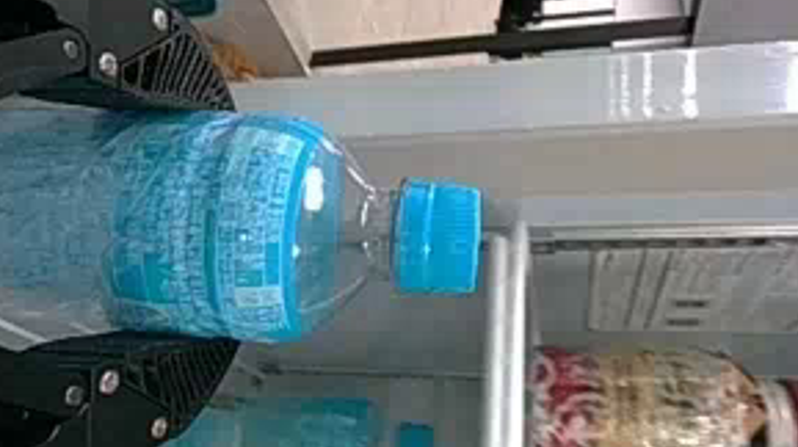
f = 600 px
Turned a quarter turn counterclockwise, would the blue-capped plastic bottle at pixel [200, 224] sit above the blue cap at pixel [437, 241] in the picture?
no
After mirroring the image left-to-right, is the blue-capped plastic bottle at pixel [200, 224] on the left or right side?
right
